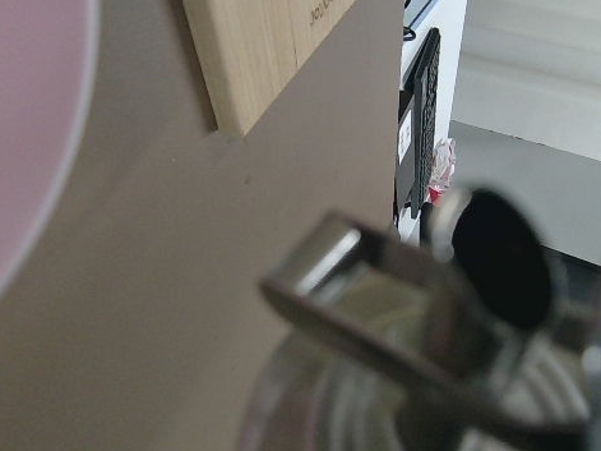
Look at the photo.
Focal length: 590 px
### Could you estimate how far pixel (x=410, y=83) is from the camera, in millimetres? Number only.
1010

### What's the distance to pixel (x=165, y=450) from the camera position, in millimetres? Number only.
407

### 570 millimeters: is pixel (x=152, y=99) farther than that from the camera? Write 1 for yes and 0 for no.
0

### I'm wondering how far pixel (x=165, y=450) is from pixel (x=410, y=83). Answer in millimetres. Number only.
774

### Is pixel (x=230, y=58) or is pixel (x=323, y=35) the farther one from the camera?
pixel (x=323, y=35)

